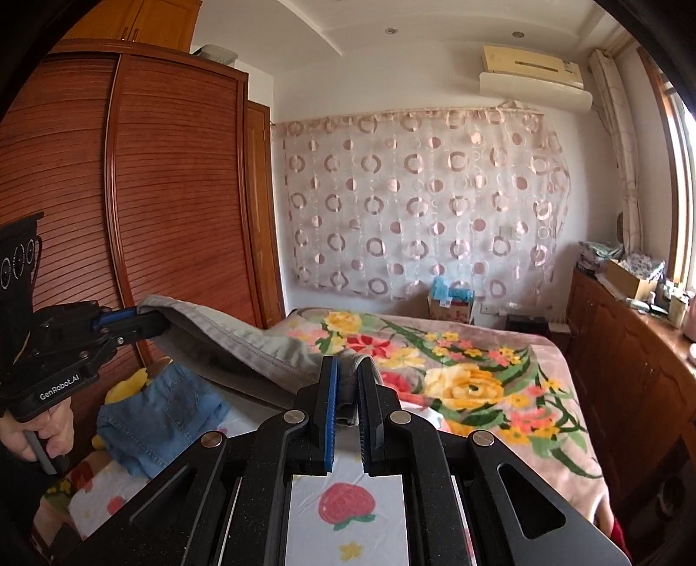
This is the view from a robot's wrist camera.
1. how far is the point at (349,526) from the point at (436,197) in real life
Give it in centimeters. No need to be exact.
Roughly 181 centimeters
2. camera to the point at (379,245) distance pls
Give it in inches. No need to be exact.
Roughly 76 inches
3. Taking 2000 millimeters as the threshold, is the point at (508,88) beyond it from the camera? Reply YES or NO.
NO
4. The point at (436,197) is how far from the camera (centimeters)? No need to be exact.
Roughly 169 centimeters
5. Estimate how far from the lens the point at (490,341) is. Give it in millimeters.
Roughly 1138 millimeters
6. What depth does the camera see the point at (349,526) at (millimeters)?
Roughly 353 millimeters
